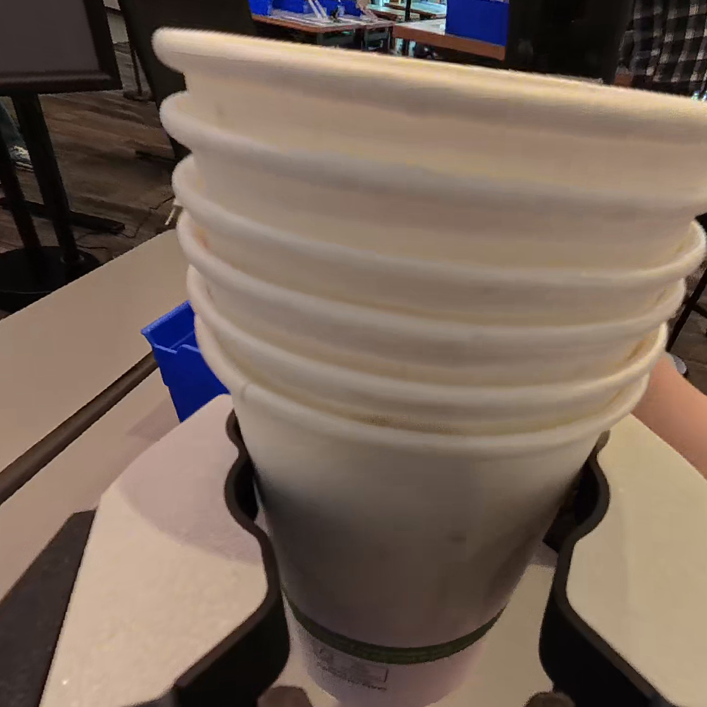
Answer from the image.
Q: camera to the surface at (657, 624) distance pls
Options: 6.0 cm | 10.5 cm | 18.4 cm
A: 6.0 cm
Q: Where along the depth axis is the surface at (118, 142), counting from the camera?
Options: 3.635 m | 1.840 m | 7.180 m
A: 3.635 m
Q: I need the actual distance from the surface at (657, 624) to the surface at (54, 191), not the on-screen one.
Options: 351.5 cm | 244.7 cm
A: 244.7 cm
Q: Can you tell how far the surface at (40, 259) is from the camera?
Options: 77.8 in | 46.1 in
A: 77.8 in
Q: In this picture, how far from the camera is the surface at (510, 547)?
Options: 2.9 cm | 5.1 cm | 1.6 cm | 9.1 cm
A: 9.1 cm
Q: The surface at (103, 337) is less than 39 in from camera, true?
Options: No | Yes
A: Yes
